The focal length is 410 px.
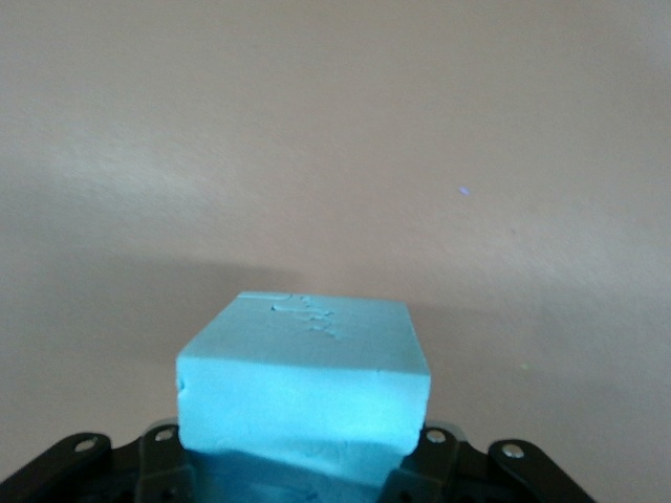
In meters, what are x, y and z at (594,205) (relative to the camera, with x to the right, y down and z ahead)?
(0.158, -0.031, 0.249)

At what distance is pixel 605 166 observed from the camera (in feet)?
0.812

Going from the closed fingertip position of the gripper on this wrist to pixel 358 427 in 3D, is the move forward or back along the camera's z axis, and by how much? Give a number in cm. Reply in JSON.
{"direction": "back", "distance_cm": 6.4}

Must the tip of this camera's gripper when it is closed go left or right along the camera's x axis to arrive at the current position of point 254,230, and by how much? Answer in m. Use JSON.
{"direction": "left", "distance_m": 0.042}

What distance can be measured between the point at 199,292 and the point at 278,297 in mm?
120

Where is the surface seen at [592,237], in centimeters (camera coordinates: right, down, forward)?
(15.7, -1.2, 25.0)

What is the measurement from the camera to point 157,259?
0.824ft

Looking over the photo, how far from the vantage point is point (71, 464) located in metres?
0.097

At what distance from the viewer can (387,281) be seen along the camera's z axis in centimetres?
25.2

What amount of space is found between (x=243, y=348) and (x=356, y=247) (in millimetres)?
154

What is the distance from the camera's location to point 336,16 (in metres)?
0.243

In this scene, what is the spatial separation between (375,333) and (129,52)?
237 millimetres

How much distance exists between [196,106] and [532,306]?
241 mm

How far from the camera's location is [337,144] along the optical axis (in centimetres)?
24.7

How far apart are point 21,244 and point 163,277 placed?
0.091 meters

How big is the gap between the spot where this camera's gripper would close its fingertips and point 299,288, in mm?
98

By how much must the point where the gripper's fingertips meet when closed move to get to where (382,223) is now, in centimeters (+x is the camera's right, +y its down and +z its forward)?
(3.7, -8.2, 8.5)

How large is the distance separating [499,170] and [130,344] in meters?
0.254

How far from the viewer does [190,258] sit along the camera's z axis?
251 mm

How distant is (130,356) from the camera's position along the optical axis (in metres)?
0.254

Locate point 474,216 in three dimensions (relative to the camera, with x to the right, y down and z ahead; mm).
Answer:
(83, -24, 249)

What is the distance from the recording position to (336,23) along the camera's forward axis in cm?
24.4
